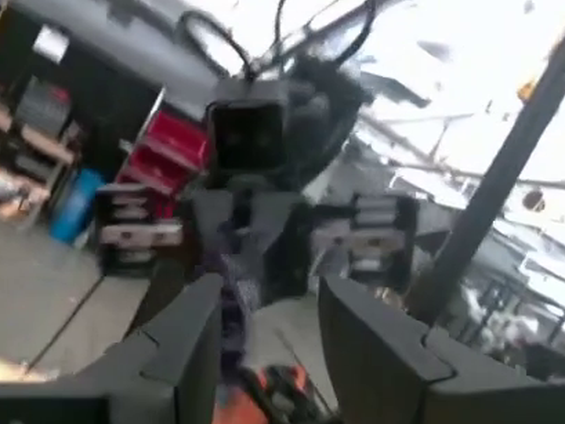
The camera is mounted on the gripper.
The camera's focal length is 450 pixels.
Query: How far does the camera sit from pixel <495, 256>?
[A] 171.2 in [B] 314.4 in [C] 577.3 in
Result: [A]
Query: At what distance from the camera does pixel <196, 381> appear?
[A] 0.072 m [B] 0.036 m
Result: [A]
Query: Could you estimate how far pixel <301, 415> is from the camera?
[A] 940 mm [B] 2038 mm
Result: [B]
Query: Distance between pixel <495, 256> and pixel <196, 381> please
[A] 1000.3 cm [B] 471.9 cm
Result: [B]
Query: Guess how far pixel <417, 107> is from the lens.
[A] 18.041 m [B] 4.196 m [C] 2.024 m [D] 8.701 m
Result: [B]
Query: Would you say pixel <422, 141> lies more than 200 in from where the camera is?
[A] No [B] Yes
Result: [A]
